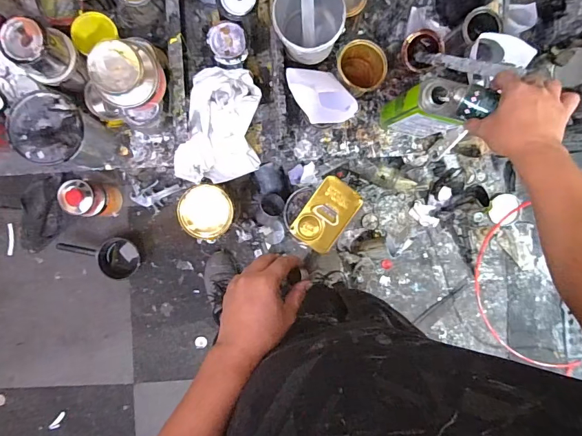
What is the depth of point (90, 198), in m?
1.173
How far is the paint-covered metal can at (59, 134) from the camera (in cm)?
69.6
